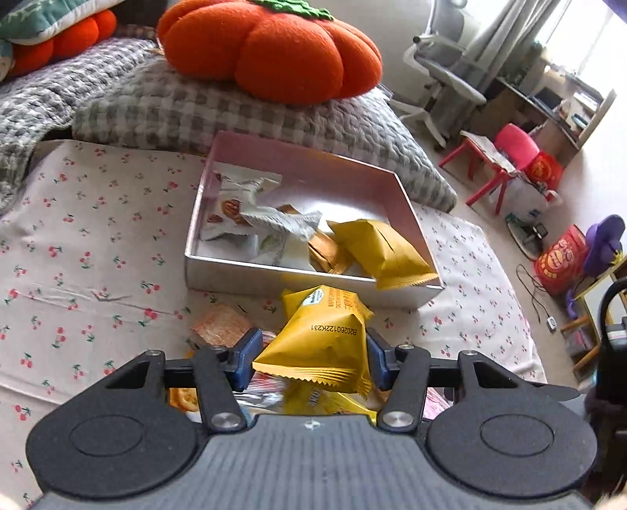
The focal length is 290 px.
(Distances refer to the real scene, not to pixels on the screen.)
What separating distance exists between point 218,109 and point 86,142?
17.9 cm

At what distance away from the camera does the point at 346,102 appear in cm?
41.2

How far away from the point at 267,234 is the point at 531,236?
62.00 inches

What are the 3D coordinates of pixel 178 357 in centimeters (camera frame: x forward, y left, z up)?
(19.4, 9.8, -6.7)

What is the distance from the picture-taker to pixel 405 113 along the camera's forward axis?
5.352ft

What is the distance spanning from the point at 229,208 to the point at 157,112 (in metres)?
0.175

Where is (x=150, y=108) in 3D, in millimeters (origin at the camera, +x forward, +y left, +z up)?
(271, 190, 189)

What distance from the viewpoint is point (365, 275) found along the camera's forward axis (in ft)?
0.972

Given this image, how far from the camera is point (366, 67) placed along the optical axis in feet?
1.048

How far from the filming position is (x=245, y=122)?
0.323 meters

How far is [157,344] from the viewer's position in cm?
19.3

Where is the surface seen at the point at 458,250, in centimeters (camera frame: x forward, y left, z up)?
(40.9, -22.8, 2.6)

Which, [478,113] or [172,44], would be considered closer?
[172,44]

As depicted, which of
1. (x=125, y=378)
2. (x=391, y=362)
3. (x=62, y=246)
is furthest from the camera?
(x=62, y=246)

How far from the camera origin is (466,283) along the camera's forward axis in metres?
0.369

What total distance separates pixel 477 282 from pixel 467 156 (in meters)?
1.776

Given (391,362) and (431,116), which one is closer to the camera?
(391,362)

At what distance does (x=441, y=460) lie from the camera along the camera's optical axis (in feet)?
0.145

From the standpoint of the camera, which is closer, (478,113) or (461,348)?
(461,348)

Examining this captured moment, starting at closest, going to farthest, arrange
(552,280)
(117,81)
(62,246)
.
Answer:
(62,246) → (117,81) → (552,280)

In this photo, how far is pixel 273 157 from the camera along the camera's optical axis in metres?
0.335

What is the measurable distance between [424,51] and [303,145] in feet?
5.032

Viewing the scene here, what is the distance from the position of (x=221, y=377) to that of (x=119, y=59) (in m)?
0.597
